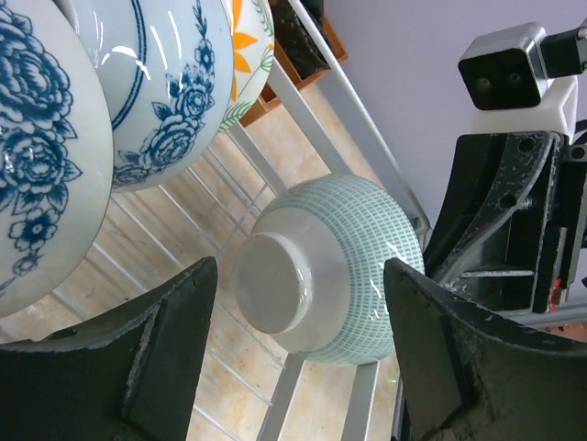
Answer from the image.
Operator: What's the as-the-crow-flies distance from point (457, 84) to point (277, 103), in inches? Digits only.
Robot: 12.6
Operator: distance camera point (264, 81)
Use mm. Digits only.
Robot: 208
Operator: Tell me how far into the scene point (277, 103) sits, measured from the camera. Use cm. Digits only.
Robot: 32.6
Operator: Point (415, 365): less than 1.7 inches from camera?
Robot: no
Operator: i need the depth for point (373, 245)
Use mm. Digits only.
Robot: 163
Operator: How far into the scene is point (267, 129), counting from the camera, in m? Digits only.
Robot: 0.386
